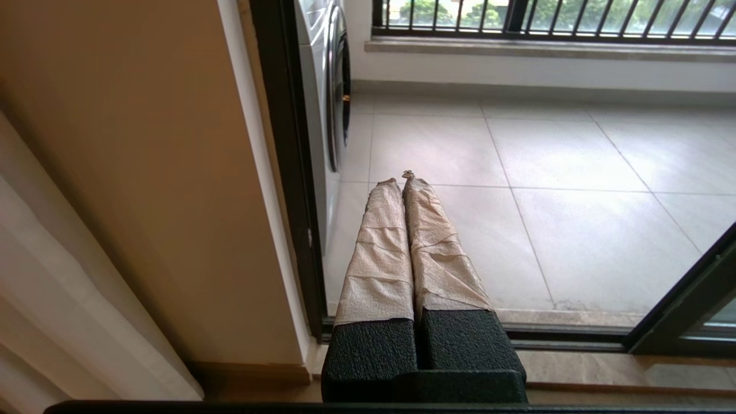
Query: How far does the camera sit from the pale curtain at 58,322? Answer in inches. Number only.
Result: 20.2
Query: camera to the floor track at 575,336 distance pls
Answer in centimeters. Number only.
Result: 99.9
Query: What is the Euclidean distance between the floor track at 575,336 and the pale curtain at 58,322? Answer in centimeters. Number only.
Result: 111.1
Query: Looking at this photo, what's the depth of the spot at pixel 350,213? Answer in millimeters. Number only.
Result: 1394
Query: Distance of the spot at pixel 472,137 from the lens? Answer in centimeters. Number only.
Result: 175.4
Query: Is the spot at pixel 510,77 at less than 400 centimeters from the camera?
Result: Yep.
